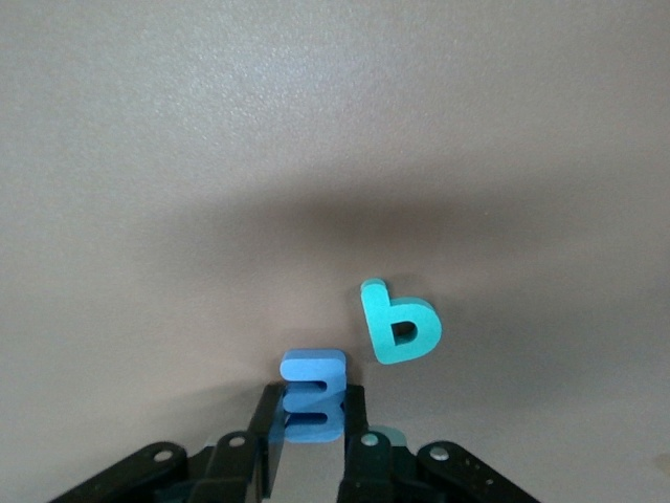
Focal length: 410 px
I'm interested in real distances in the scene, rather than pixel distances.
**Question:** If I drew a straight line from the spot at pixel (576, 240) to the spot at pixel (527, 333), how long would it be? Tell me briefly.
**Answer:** Best guess: 3.8cm.

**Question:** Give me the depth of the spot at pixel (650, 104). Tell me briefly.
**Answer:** Estimated at 13.3cm.

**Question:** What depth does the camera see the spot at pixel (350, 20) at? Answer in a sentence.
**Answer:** The spot at pixel (350, 20) sits about 12.6cm away.

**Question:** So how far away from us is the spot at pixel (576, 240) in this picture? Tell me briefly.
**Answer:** Somewhere near 14.4cm.

